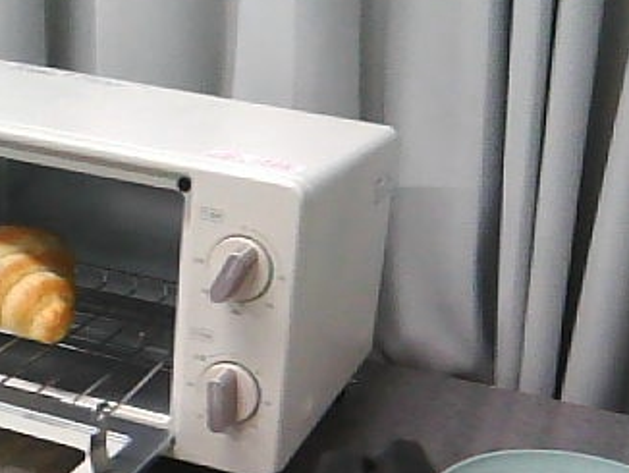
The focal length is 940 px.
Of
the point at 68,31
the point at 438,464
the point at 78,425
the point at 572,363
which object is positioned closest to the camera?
the point at 78,425

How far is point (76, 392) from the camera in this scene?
602 mm

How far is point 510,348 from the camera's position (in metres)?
0.78

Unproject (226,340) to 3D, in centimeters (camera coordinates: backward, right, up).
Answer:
(-53.7, -4.9, -5.9)

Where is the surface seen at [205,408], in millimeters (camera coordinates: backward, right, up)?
(-550, -63, -100)

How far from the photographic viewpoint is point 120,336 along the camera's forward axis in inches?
27.92

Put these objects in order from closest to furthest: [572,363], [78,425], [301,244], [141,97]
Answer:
[301,244]
[78,425]
[141,97]
[572,363]

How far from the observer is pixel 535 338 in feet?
2.51

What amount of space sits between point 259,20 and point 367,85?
0.339 feet

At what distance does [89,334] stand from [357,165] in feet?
0.83

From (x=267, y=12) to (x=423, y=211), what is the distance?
20.5 centimetres

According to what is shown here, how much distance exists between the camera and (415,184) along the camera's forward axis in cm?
79.1

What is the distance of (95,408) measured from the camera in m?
0.58

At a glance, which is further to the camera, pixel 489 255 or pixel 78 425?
pixel 489 255

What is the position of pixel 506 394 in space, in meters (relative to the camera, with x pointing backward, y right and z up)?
(-0.760, 0.157, -0.129)

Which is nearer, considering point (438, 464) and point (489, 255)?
point (438, 464)

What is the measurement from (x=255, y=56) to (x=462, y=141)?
0.18 metres

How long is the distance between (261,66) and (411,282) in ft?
0.73

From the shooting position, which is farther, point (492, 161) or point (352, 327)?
point (492, 161)

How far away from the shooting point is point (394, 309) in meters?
0.83

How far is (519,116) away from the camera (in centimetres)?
72.7

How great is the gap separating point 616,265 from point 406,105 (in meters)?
0.21

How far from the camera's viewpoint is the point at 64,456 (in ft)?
1.98
